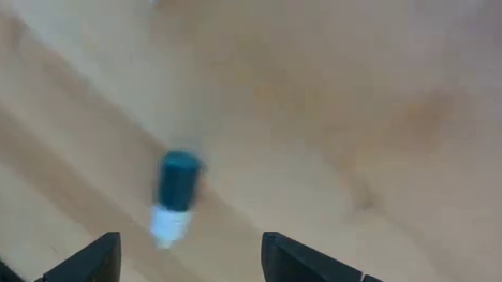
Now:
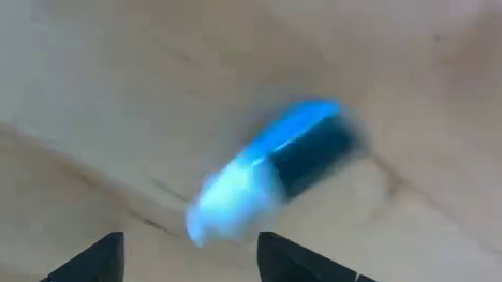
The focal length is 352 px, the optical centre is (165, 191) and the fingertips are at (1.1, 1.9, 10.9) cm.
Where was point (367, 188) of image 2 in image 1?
[345, 198]
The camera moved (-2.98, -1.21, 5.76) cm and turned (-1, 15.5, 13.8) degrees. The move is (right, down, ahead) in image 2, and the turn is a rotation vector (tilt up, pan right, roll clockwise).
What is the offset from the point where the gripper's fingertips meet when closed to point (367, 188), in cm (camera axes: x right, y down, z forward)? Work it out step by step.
Same point in image 1: (345, 198)
Lens distortion: small
Without the rotation = (345, 198) rotated by (1, -15.5, -13.8) degrees = (234, 163)
Parallax in x = 234 - 367 = -133 px
Pixels from centre = 234 - 165 = 69 px
Depth = (focal length * move right - pixels from centre * move ahead) / parallax = (352 * (-2.98) - 69 * 5.76) / (-133) = (-1048.96 - 397.44) / (-133) = -1446.4 / (-133) = 10.9 cm
Right of the camera = (x - centre x) * depth / focal length = (367 - 165) * 10.9 / 352 = 6.3 cm
Down from the camera = (y - centre y) * depth / focal length = (188 - 191) * 10.9 / 352 = -0.1 cm
Offset = (right, down, depth) - fingertips = (6.3, -0.1, 10.9) - (1.1, 1.9, 10.9) = (5.2, -2.0, 0.0) cm
Would closing now pinch that exact spot? no
